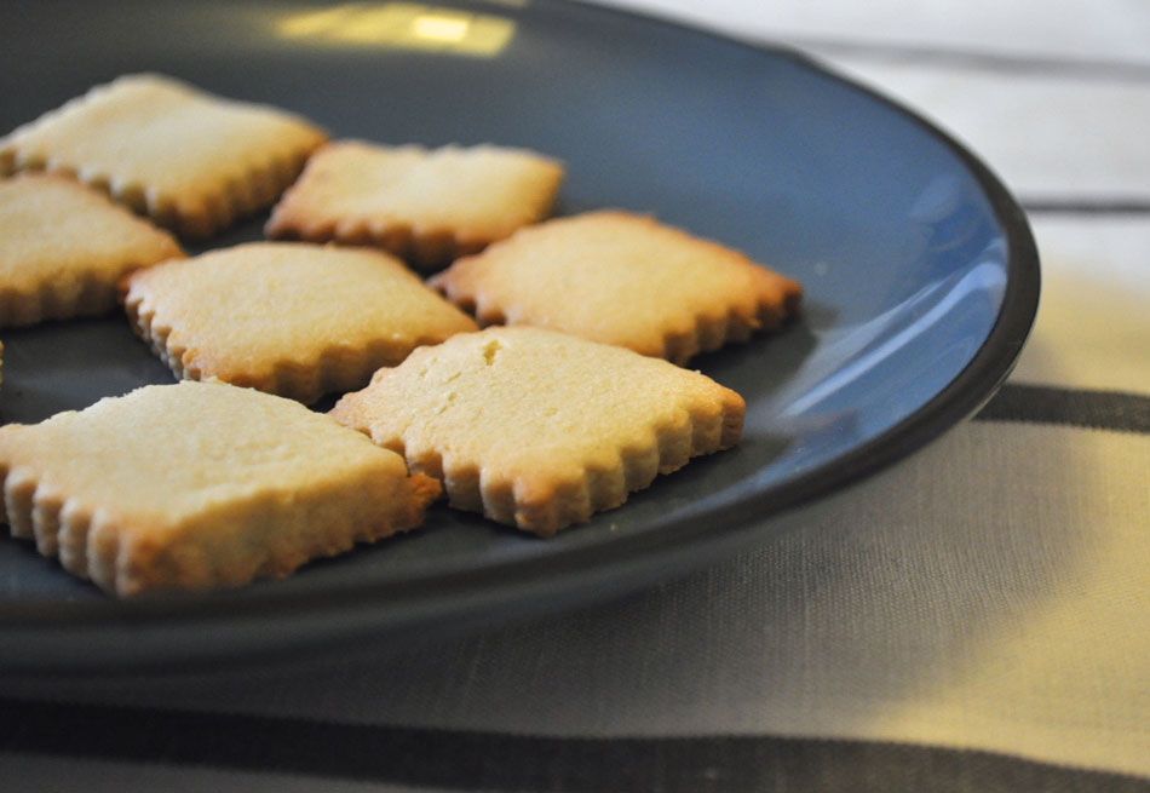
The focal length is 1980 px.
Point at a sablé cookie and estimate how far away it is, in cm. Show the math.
Location: (542, 421)
Opposite edges: (332, 414), (739, 429)
Size in the image = sqrt((739 - 332)^2 + (429 - 414)^2) = 407 px
Real size: about 6.0 cm
Distance = focal length * real size / size in the image = 1980 * 6.0 / 407 = 29.2 cm
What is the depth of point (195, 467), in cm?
27.0
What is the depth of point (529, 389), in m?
0.30
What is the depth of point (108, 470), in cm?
26.9
